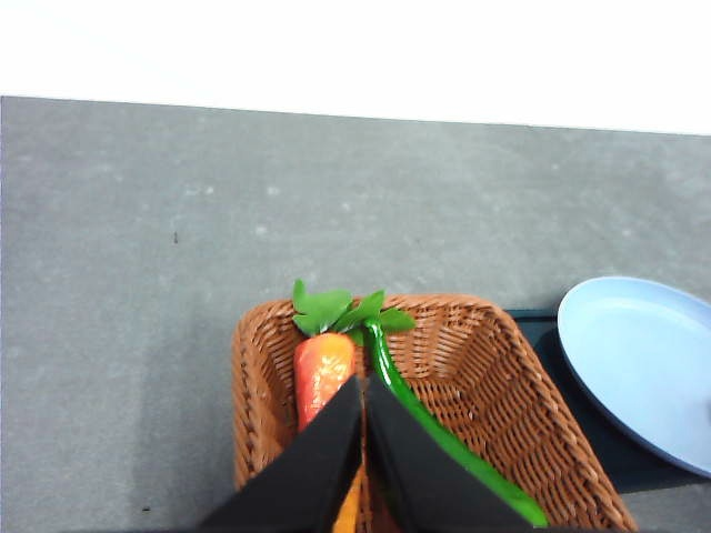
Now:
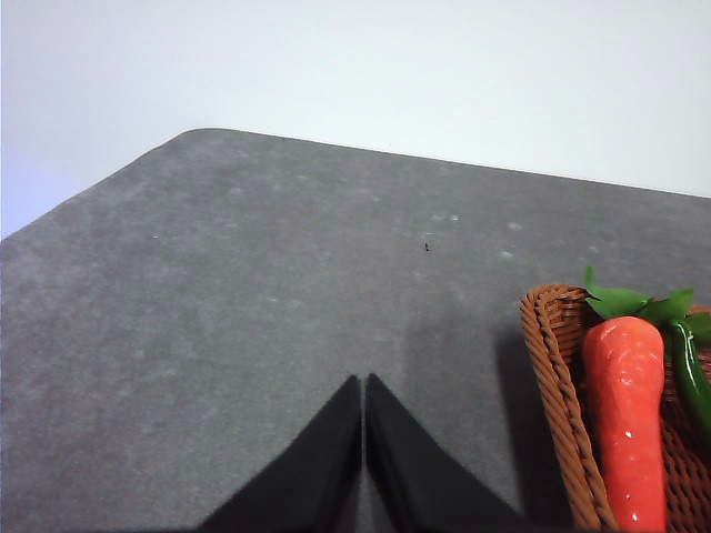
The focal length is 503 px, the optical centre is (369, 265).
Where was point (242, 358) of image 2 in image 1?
out of view
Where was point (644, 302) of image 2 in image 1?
[345, 308]
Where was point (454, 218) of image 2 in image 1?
[210, 190]
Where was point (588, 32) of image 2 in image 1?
out of view
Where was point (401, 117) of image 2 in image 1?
[141, 63]
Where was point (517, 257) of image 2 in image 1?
[270, 232]
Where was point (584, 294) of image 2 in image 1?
[293, 311]
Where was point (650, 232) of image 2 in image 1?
[400, 175]
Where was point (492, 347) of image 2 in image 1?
hidden
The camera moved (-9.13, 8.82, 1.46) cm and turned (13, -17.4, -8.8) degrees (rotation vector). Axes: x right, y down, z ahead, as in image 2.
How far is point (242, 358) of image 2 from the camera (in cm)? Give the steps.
In image 1: out of view, so can't triangulate
Depth by eye ≈ 32.4 cm
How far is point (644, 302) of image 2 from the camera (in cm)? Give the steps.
In image 1: (345, 308)
Lens distortion: small
Without the rotation = (345, 308) rotated by (-13, 17.4, 8.8) degrees = (487, 439)
Parallax in x = 487 − 644 = -157 px
Pixels from centre = 487 − 369 = 118 px
Depth = (focal length × move right − pixels from centre × move ahead) / parallax = (503 × (-9.13) − 118 × 1.46) / (-157) = (-4592.39 − 172.28) / (-157) = -4764.67 / (-157) = 30.3 cm
